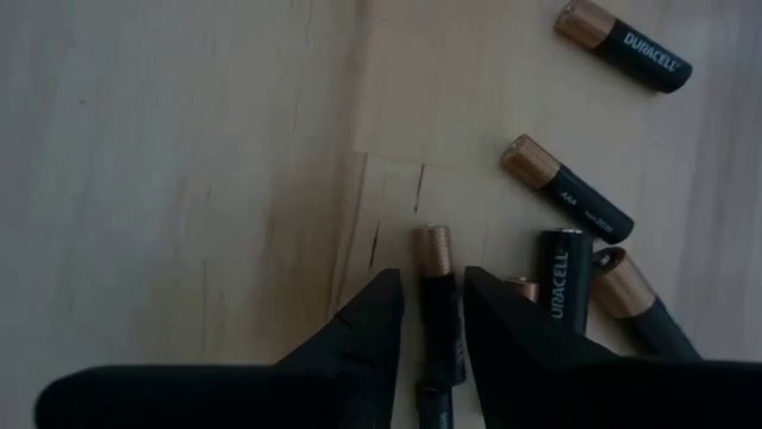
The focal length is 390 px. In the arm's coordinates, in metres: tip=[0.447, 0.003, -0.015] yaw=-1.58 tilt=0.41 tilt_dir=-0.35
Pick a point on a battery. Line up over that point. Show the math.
Battery: pixel (436, 287)
Where the gripper would land: (420, 281)
Offset right in the picture ≈ 0.003 m
Offset up in the picture ≈ -0.001 m
Picture right, in the arm's axes = (cos(yaw), sin(yaw)) = (cos(-1.58), sin(-1.58)) = (-0.009, -1.000)
Picture up, in the arm's axes = (-sin(yaw), cos(yaw)) = (1.000, -0.009)
Move = offset right × picture right + offset up × picture up = 0.003 × (-0.009, -1.000) + (-0.001) × (1.000, -0.009) = (-0.001, -0.003) m
New position = tip + move = (0.447, 0.003) + (-0.001, -0.003) = (0.446, 0.000) m
Distance to move = √((-0.001)² + (-0.003)²) = 0.003 m
Already lined up (within 0.02 m)? 0.003 < 0.02, so yes
